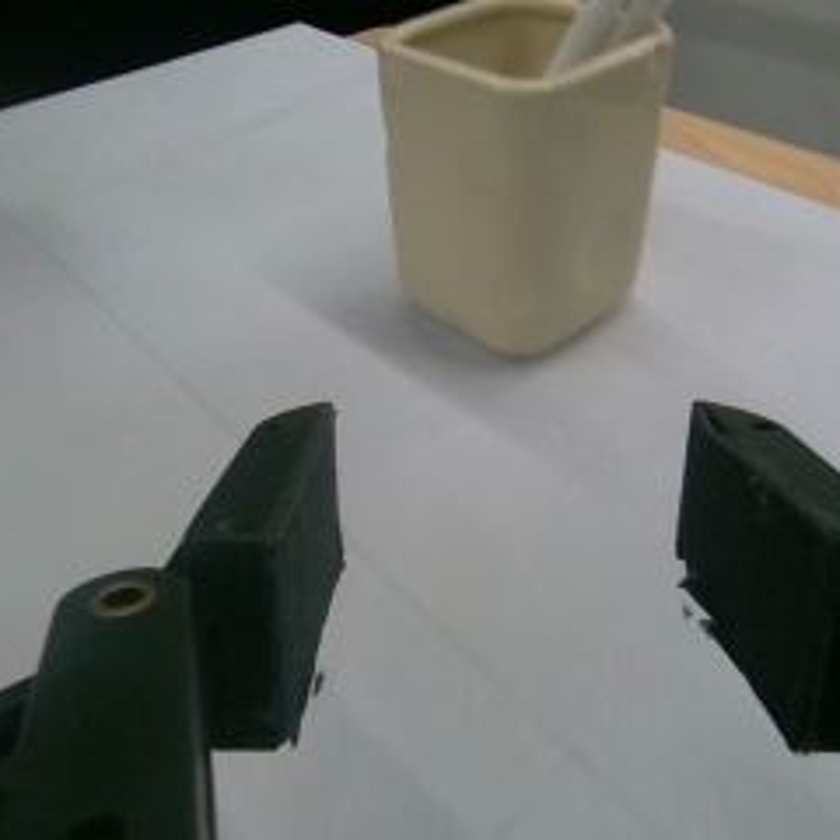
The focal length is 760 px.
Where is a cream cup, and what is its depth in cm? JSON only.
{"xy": [519, 169], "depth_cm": 23.5}
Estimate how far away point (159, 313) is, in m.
0.331
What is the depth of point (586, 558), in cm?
22.8
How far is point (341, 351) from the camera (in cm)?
30.6
